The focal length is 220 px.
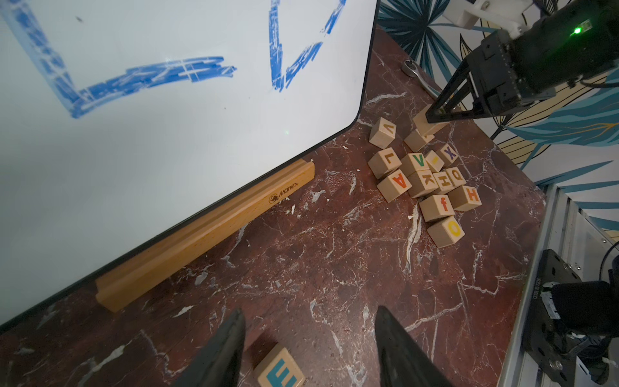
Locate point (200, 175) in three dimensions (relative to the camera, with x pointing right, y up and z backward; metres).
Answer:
(-0.083, 0.012, -0.166)

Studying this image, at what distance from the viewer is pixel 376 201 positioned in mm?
317

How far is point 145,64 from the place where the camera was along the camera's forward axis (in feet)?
0.374

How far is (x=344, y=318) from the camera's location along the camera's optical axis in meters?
0.237

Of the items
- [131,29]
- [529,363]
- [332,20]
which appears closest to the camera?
[131,29]

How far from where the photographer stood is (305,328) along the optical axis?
0.724 feet

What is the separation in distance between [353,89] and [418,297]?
10.02 inches

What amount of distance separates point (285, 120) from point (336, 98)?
0.238ft

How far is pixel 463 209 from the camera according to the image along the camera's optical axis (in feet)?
1.173

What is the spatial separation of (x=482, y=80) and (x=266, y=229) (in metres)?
0.268

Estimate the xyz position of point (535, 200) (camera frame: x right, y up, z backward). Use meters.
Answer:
(0.481, -0.016, -0.459)

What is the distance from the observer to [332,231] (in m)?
0.275

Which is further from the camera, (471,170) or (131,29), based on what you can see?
(471,170)

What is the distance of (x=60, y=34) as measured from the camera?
0.091 m

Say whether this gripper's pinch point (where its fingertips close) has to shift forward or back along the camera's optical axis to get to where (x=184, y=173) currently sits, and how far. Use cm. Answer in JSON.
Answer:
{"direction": "forward", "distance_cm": 6.1}

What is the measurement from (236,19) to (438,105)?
25.6 centimetres

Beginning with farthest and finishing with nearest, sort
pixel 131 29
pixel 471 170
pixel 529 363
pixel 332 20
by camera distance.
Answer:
pixel 471 170 → pixel 529 363 → pixel 332 20 → pixel 131 29

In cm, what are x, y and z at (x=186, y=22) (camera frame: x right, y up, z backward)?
(-6.7, 8.7, -11.8)

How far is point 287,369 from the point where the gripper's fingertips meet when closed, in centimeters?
12.0

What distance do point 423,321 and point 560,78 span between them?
26.6cm

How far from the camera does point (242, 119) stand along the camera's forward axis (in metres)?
0.169

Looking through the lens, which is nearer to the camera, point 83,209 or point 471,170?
point 83,209

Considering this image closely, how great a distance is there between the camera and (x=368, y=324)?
0.242m

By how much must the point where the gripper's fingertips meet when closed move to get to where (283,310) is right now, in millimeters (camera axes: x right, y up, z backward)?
(-26, -62, -126)

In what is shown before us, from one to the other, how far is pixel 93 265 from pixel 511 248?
0.544 metres

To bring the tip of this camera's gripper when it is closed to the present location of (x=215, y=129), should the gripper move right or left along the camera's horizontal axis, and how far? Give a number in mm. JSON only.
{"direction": "left", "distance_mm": 68}

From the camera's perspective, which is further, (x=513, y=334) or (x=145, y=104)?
(x=513, y=334)
